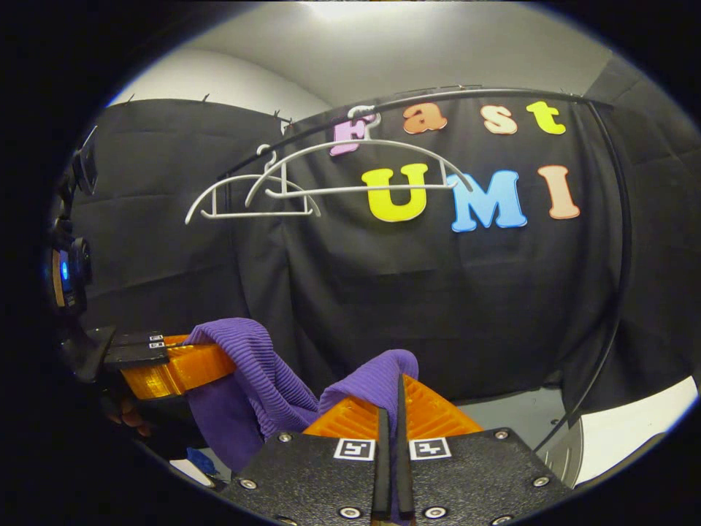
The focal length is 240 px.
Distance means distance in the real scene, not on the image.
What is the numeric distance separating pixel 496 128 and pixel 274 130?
1.321m

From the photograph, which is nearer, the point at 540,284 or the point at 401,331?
the point at 540,284

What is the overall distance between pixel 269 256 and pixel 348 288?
45.3cm

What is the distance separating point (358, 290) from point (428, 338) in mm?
426

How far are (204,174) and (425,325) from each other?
1.344 m

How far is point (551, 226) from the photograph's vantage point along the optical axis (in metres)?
0.719

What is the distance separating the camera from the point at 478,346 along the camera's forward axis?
0.922 meters

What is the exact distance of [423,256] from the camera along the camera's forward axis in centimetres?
97.7

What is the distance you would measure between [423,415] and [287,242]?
1.236 metres

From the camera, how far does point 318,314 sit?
122.4 centimetres

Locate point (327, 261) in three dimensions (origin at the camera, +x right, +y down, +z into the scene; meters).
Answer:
(-0.117, -0.011, 1.178)

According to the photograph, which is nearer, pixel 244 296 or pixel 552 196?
pixel 552 196

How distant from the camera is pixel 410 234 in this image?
0.983m

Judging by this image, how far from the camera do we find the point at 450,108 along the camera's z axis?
34.71 inches

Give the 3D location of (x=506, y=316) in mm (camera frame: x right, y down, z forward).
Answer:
(692, 278, 858)

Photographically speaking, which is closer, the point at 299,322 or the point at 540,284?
the point at 540,284

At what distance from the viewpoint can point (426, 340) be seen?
1.012m

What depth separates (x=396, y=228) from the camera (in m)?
1.003

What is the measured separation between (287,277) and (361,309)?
45.8cm

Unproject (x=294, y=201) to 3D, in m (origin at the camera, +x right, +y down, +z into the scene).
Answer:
(-0.307, -0.364, 1.191)

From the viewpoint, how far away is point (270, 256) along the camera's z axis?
117.8 centimetres
